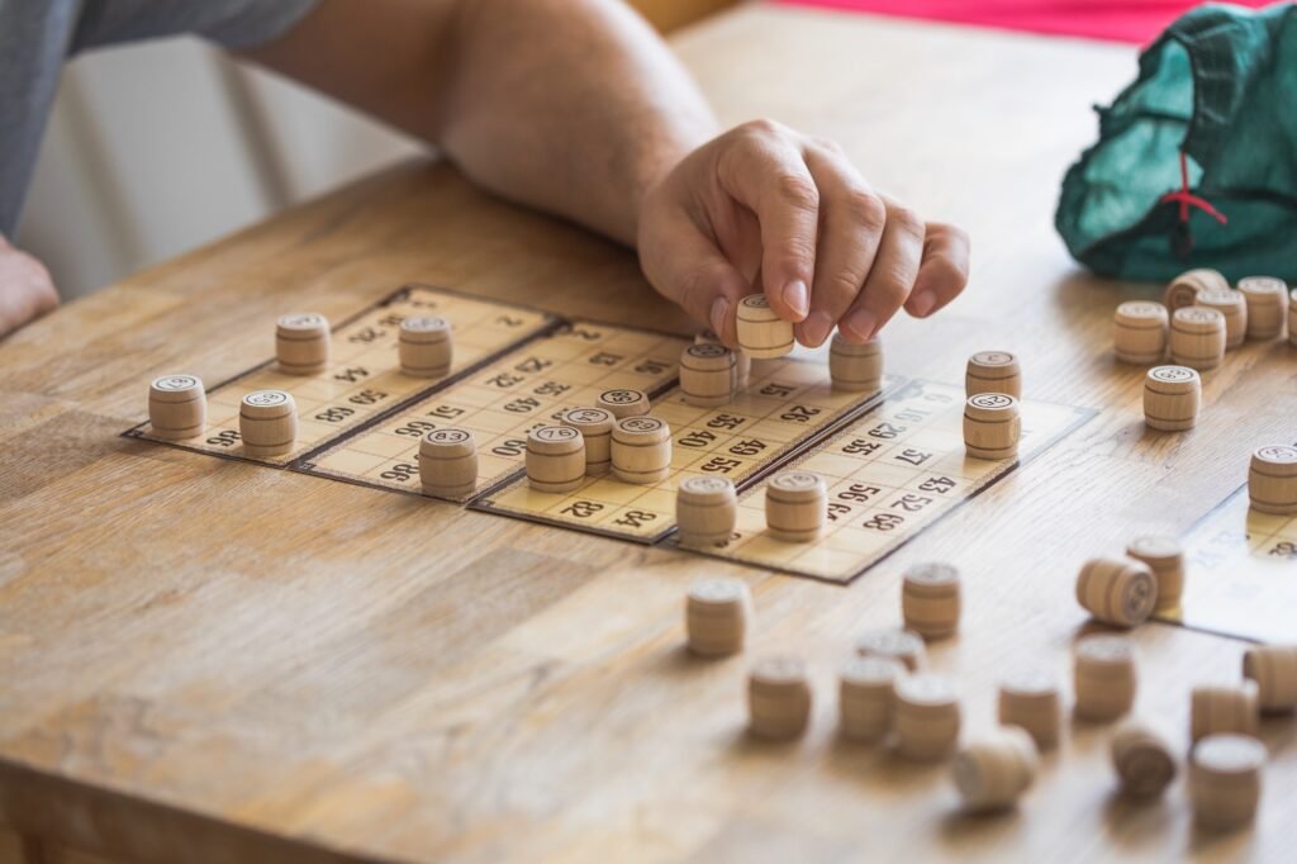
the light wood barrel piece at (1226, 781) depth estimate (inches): 27
